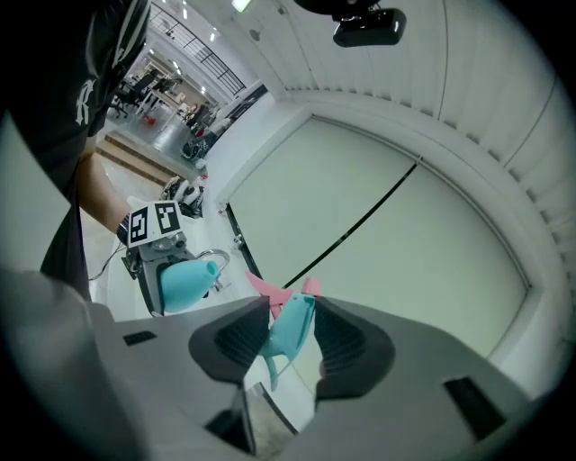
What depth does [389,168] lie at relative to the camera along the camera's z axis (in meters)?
1.105

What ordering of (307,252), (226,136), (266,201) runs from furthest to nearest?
1. (226,136)
2. (266,201)
3. (307,252)

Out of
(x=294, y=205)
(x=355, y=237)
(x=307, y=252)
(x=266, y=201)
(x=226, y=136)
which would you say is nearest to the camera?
(x=355, y=237)

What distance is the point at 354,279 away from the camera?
1.031 m

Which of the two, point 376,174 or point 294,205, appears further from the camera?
point 294,205

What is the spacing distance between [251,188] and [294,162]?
0.782 m

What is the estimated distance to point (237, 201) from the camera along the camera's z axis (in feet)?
6.983

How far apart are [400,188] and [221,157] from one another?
11.025ft

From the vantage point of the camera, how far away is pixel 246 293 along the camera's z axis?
1326mm

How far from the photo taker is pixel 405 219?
3.095 feet

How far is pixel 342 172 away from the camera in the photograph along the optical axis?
1.349m

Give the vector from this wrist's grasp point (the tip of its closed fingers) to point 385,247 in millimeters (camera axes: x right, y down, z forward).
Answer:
(774, 73, 870)

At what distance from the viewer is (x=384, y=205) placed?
1061mm

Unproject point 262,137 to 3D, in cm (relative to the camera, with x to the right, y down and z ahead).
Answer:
(-50.0, -162.4, 203.8)

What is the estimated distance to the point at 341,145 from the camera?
1.447m

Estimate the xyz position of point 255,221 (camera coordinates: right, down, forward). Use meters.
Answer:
(-0.485, -0.142, 1.781)

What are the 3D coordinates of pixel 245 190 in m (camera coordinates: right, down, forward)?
(-0.755, -0.675, 2.108)

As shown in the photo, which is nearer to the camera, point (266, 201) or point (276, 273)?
point (276, 273)

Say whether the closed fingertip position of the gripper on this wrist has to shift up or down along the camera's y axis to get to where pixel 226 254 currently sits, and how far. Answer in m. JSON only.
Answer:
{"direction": "down", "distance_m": 0.042}

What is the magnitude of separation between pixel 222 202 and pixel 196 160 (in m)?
1.939

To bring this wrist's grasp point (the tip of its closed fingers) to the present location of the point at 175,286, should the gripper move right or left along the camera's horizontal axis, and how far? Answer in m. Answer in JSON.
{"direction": "left", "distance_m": 0.172}

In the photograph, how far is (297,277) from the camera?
1.283 metres

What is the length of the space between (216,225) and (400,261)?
217.5 centimetres

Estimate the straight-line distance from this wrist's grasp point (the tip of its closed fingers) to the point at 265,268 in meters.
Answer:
1.459

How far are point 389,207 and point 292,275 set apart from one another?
1100 mm

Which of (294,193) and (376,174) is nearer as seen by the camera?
(376,174)

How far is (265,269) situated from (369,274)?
3.467 feet
